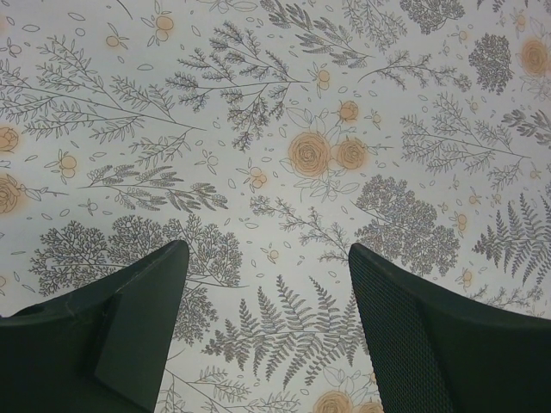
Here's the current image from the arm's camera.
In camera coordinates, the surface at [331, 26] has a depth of 11.8 in.
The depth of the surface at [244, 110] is 11.1 in.
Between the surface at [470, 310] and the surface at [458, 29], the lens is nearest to the surface at [470, 310].
